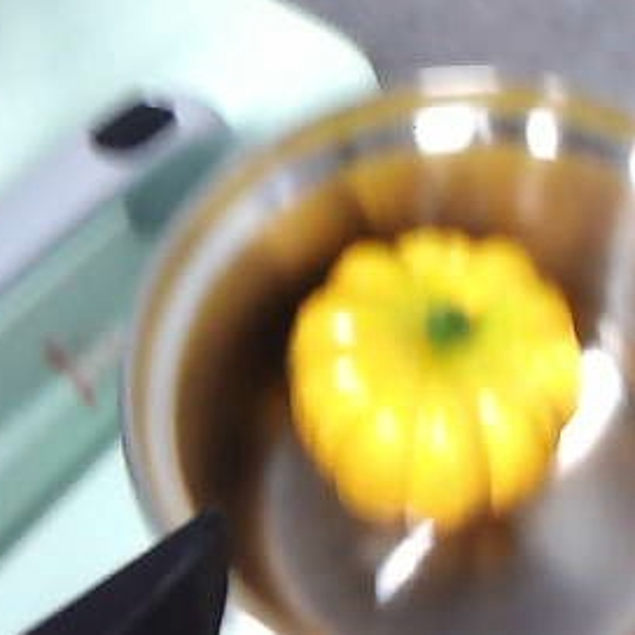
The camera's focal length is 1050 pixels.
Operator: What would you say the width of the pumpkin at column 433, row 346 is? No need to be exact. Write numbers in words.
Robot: three inches
